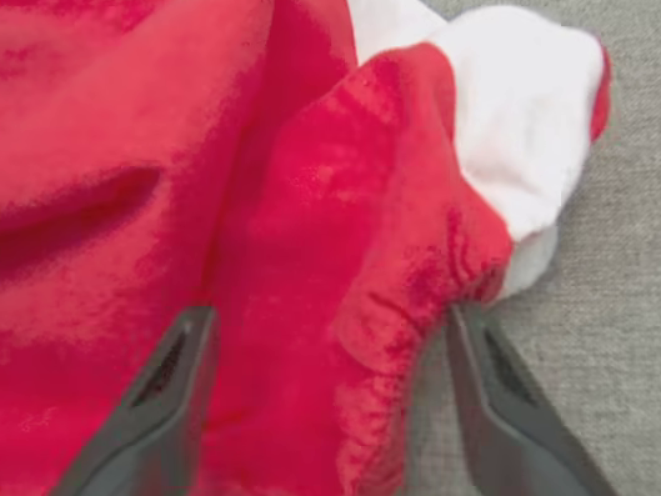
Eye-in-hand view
The depth offset of the spot at pixel (637, 140) relative to the spot at pixel (284, 494) is 1.4 inches.
The depth of the spot at pixel (18, 386) is 4.5 inches.
Depth comparison of the spot at pixel (447, 481) and the spot at pixel (545, 465): the farther is the spot at pixel (447, 481).
The camera sees the spot at pixel (264, 269) at a depth of 4.8 inches.
The camera is separated from the spot at pixel (504, 255) by 4.0 inches.
The spot at pixel (18, 386) and the spot at pixel (504, 255) sit about 3.7 inches from each other.
